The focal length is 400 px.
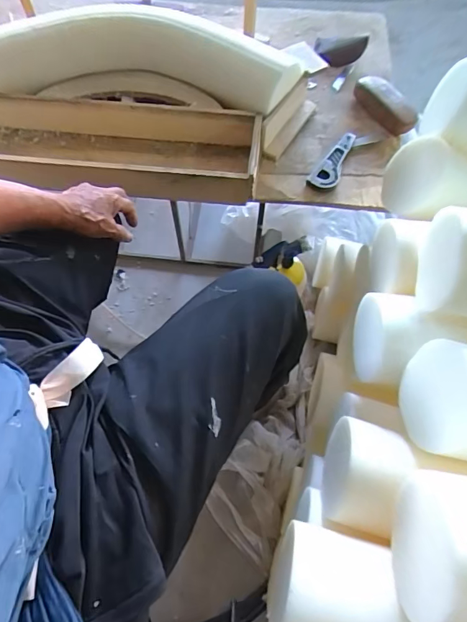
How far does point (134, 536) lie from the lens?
1.122 ft

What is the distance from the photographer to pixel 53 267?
543 mm

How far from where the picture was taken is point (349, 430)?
0.516 meters

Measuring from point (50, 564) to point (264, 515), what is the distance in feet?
1.943

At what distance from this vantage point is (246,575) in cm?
80.6

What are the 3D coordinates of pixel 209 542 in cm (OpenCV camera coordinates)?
(-5.0, 48.1, 83.9)

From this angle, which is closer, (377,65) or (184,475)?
(184,475)

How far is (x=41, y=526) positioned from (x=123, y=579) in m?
0.097

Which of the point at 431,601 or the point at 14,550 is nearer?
the point at 14,550

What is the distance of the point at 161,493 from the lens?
36.5 centimetres

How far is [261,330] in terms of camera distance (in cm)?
44.0

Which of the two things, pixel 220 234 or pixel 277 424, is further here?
pixel 220 234

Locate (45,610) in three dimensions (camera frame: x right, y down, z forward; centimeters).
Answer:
(-13.9, 22.1, 29.7)

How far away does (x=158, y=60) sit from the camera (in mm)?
809

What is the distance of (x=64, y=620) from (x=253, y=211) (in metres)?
0.988

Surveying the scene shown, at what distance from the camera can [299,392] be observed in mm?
924

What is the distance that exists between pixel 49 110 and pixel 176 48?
27.5 cm

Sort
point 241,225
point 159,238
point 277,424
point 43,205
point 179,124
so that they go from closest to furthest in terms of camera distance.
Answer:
point 43,205 → point 179,124 → point 277,424 → point 241,225 → point 159,238

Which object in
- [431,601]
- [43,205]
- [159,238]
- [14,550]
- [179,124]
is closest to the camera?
[14,550]

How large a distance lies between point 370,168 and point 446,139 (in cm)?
20.4

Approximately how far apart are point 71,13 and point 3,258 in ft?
2.007

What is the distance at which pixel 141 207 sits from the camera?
120.2 centimetres

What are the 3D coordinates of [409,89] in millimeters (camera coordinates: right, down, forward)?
(711, -894, 1630)
